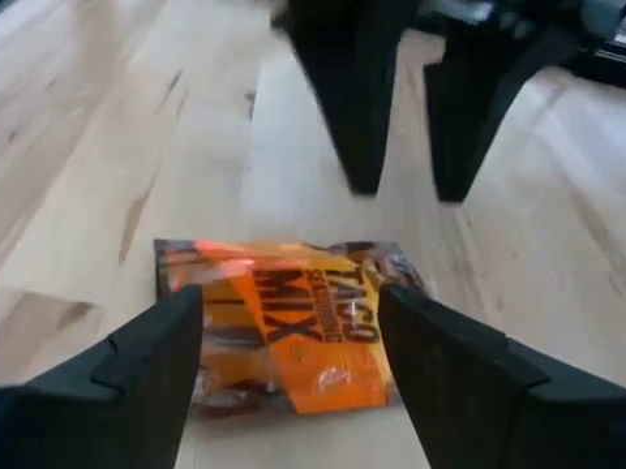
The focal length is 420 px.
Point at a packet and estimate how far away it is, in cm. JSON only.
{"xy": [294, 349], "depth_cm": 14.8}
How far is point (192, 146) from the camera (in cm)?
23.8
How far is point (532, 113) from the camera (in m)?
0.361
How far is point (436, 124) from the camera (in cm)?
19.4
